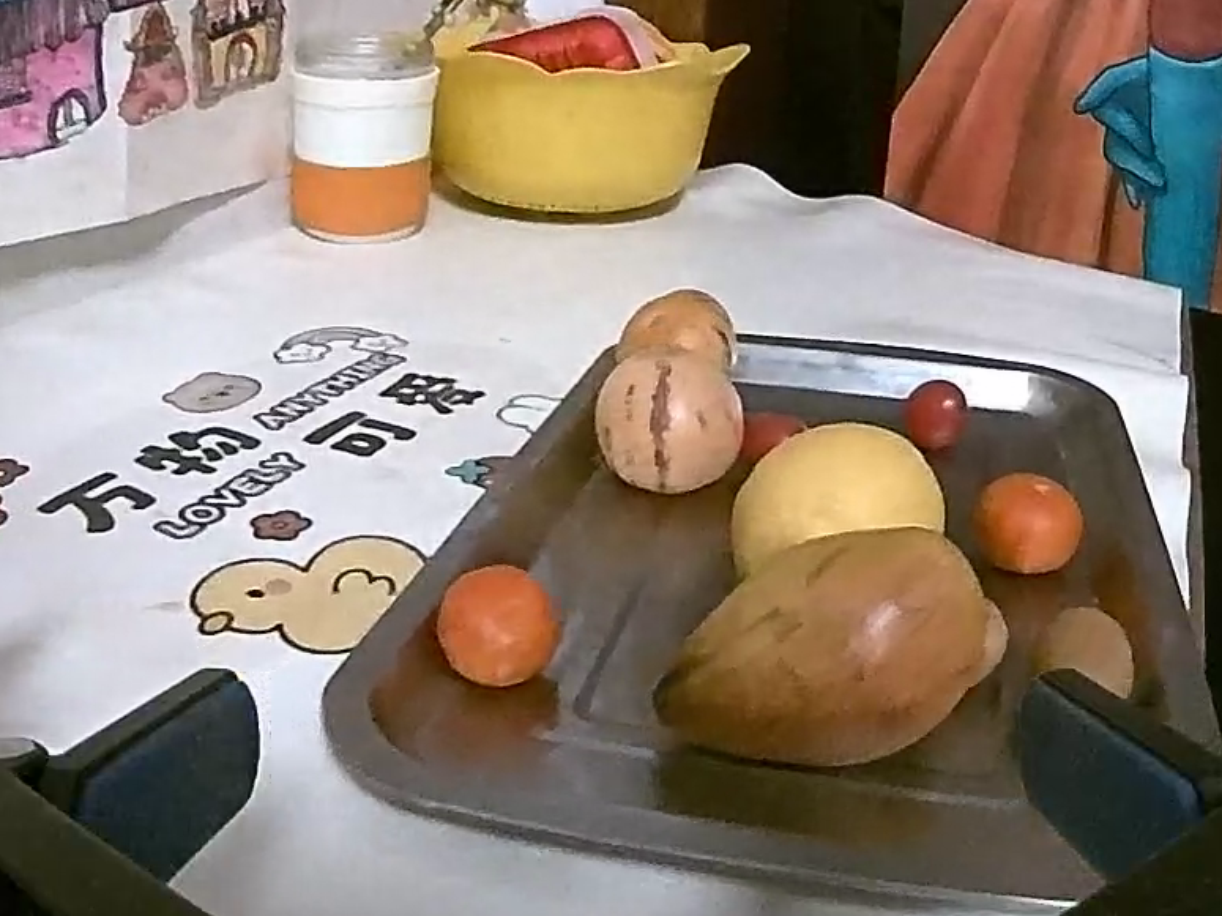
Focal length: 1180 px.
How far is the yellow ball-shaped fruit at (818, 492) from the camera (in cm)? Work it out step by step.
True size ≈ 5.3 cm
Edge pixels: (733, 512), (929, 468)
Apparent size = √((929 - 733)² + (512 - 468)²) = 201 px
Distance = focal length × true size / apparent size = 1180 × 5.3 / 201 = 31.1 cm
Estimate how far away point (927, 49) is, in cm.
97.5
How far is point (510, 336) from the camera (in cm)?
52.9
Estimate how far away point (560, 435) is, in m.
0.403
